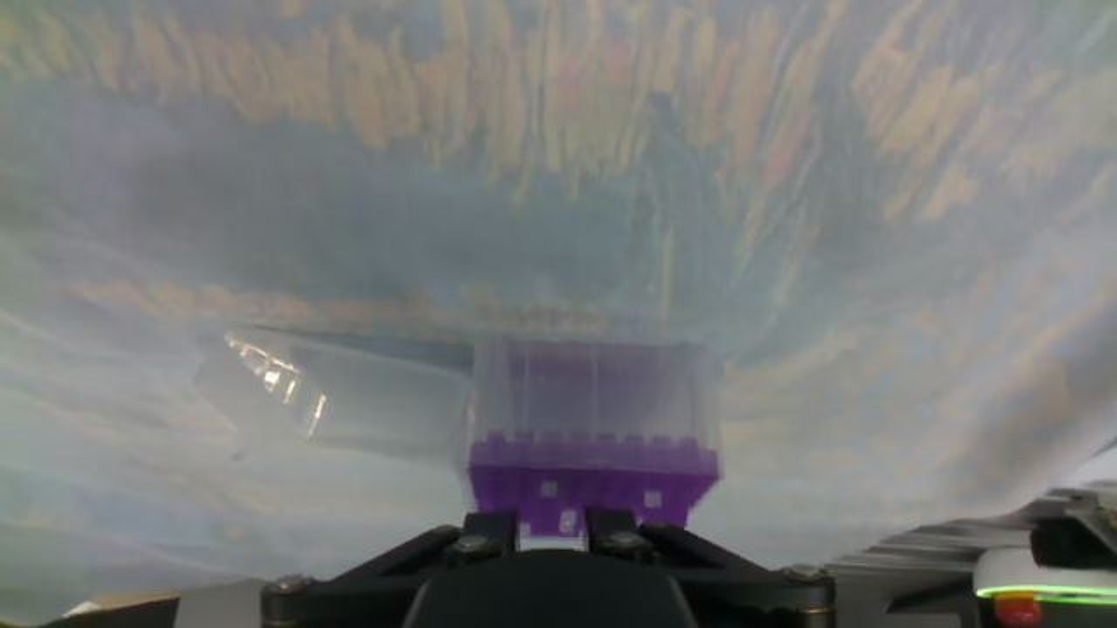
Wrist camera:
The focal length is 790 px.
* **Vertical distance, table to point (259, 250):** 0.0 centimetres
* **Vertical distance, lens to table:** 10.7 centimetres
